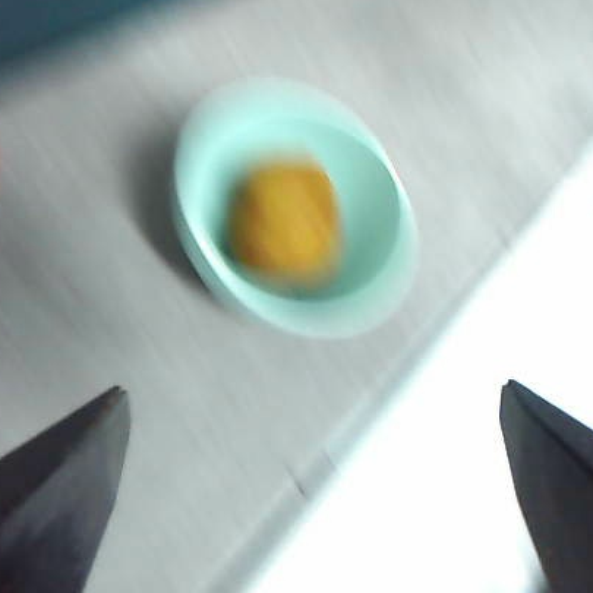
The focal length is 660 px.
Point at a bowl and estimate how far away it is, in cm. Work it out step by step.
Pixel: (258, 120)
Edge pixels: (173, 207), (410, 207)
Apparent size = 410 - 173 = 237 px
Real size ≈ 12.5 cm
Distance = focal length * real size / apparent size = 660 * 12.5 / 237 = 34.8 cm
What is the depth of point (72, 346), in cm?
29.6
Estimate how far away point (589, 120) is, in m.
0.546
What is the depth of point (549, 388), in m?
0.422
